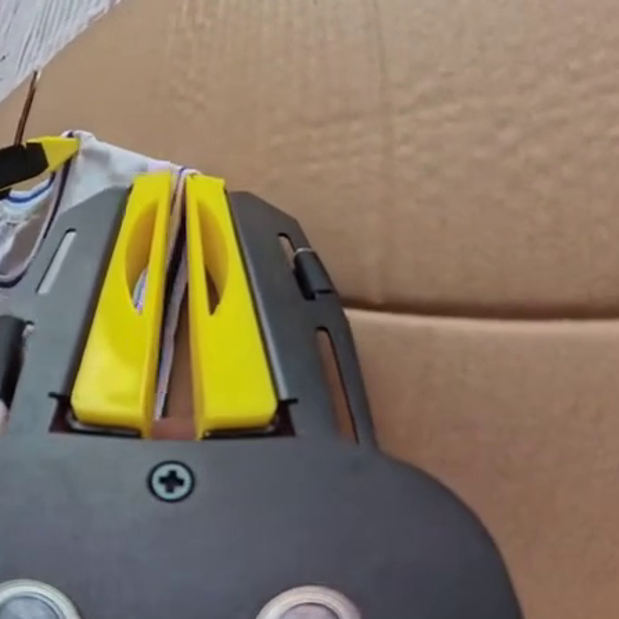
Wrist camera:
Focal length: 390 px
What's the z-distance of the spot at pixel x=457, y=312 from the camera (centimetres)? Round it. Answer in JSON. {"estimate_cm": 12}
distance from camera to the spot at pixel x=388, y=204 (centimetres)? Round it. Answer in JSON. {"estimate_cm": 13}
depth of the spot at pixel x=381, y=309
Measure in centimetres. Round it. Answer in JSON. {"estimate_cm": 14}
Between the spot at pixel x=279, y=165 and the spot at pixel x=424, y=227, which is further from where the shot was taken? Answer in JSON. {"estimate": "spot at pixel x=279, y=165"}
If I'm looking through this camera, how far away is the spot at pixel x=465, y=191 (centimetres)? Round it. Answer in JSON. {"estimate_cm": 12}
I want to know how far the spot at pixel x=360, y=135 is from the camera. Measure in centimetres. Round it. Answer in JSON. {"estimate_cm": 14}
From the spot at pixel x=424, y=227, how far is the spot at pixel x=381, y=309 (centimetres)? Round it. Answer in JSON. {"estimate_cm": 3}
